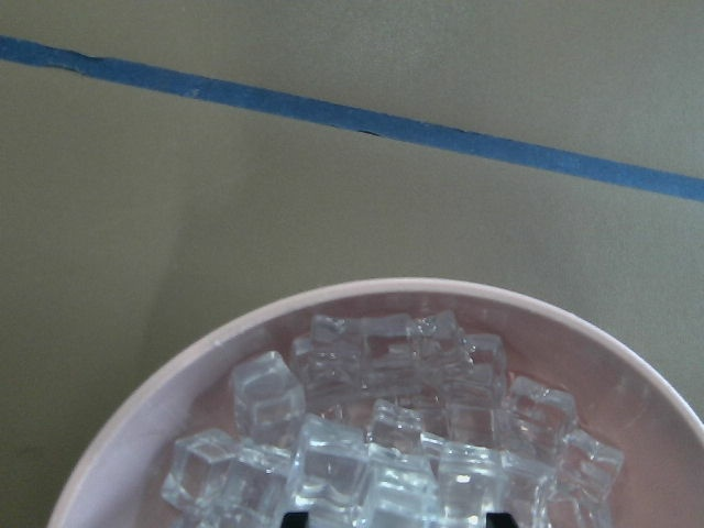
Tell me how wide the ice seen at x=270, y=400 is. approximately 26 millimeters
